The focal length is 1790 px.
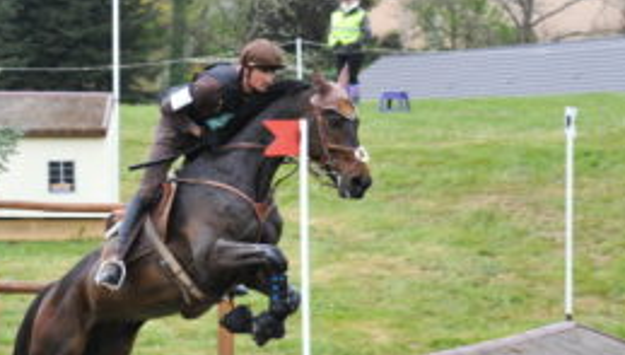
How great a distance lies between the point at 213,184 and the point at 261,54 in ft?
2.31

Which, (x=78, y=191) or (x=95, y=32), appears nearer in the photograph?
(x=78, y=191)

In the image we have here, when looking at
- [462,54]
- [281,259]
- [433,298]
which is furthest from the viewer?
[462,54]

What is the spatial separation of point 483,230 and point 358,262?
1.67m

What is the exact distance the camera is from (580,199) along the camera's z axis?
19495 mm

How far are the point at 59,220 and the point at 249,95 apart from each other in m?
10.3

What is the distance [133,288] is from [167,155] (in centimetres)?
73

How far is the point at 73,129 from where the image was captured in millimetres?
18901

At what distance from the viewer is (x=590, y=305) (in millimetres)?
16309

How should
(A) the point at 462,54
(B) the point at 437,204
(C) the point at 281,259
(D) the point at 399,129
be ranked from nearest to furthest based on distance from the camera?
1. (C) the point at 281,259
2. (B) the point at 437,204
3. (D) the point at 399,129
4. (A) the point at 462,54

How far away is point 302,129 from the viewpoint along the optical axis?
818 cm

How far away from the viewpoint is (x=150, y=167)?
9.28 meters

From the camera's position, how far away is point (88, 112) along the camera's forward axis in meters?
19.2

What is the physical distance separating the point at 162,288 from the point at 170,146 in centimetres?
74

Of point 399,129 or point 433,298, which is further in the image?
point 399,129

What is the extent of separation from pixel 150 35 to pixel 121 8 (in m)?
1.66

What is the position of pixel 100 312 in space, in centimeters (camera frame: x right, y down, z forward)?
(-115, 73, 962)

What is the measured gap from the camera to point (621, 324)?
51.0ft

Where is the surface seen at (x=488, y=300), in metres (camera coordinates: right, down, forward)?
(1.61, 1.13, 16.48)

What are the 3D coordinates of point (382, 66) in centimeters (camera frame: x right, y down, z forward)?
(161, -255, 4168)

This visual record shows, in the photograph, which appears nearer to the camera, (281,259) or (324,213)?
(281,259)

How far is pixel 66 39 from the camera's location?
137ft

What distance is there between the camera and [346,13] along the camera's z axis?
23.7 meters
